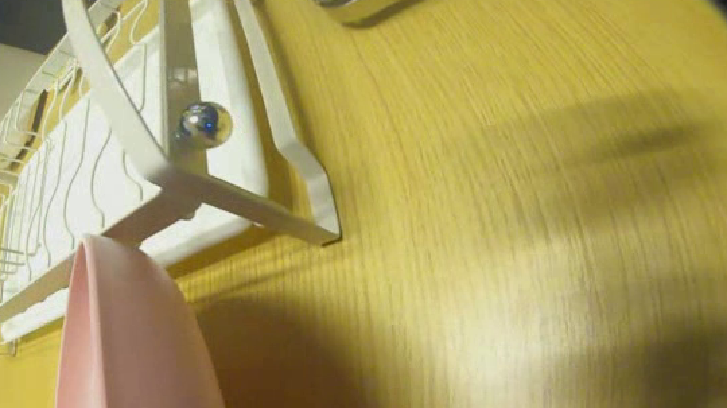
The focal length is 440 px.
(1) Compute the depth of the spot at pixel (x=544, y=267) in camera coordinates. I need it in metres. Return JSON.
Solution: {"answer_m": 0.138}
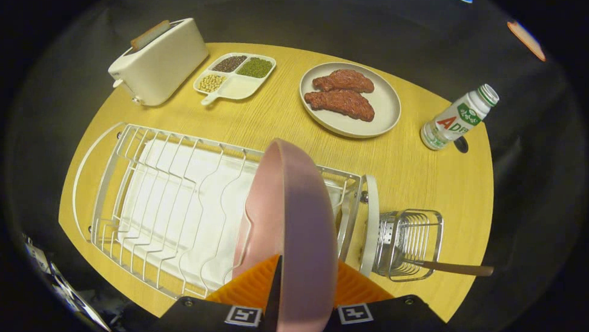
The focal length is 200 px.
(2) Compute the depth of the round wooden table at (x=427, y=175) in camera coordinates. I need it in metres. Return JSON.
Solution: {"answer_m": 0.313}
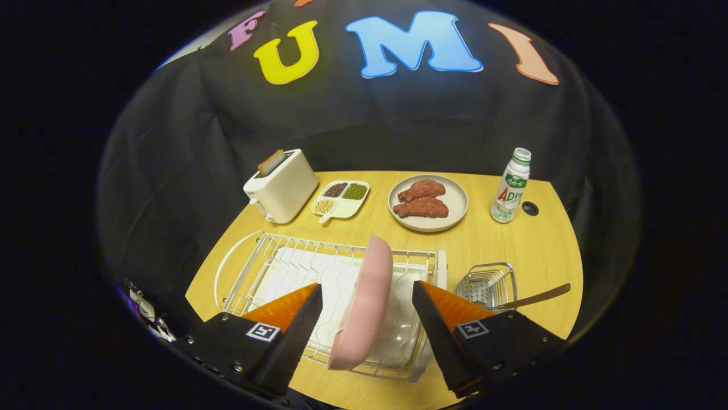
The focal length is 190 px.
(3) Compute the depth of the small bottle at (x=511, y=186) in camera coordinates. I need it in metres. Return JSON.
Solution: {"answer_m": 0.291}
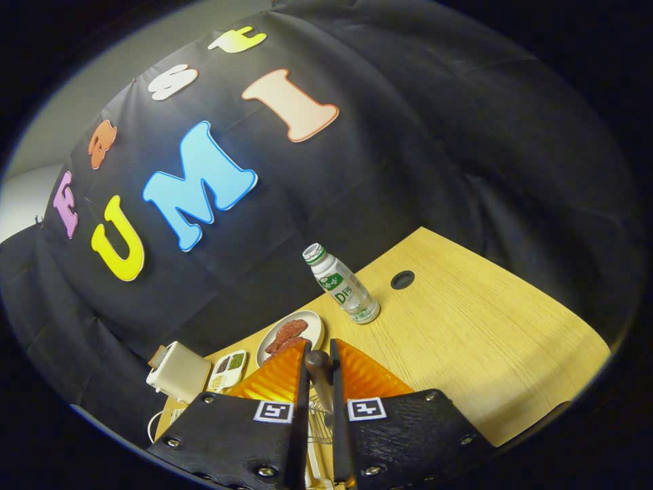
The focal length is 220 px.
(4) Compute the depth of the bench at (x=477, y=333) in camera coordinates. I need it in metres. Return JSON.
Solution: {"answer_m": 0.232}
